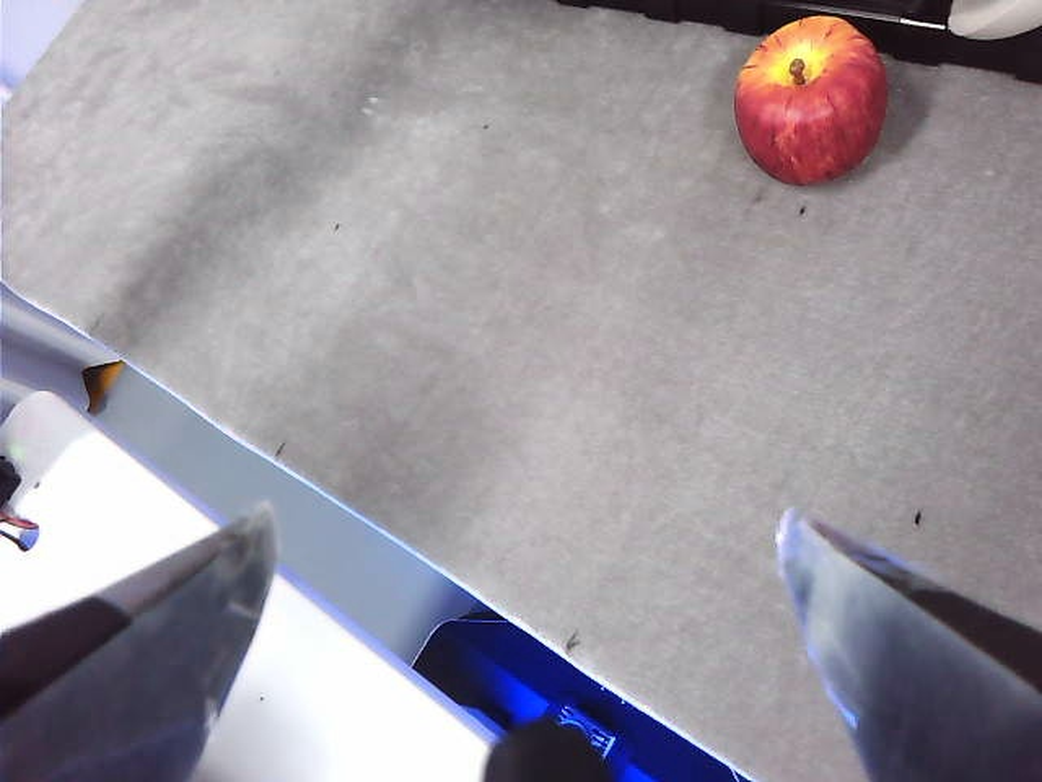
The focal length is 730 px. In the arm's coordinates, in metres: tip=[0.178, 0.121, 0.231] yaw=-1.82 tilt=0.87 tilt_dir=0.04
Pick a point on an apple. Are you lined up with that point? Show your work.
Apple: at (811, 82)
Spot straight below the gripper: (690, 662)
Offset right in the image ≈ 0.085 m
Offset up in the image ≈ 0.241 m
Image right, in the arm's axes = (cos(yaw), sin(yaw)) = (cos(-1.82), sin(-1.82)) = (-0.247, -0.969)
Image up, in the arm's axes = (-sin(yaw), cos(yaw)) = (0.969, -0.247)
Move = offset right × image right + offset up × image up = 0.085 × (-0.247, -0.969) + 0.241 × (0.969, -0.247) = (0.213, -0.142) m
Goal = tip + move = (0.178, 0.121) + (0.213, -0.142) = (0.391, -0.021) m
Length of the move = √(0.213² + (-0.142)²) = 0.256 m
Lined up (within 0.02 m)? 0.256 ≥ 0.02, so no
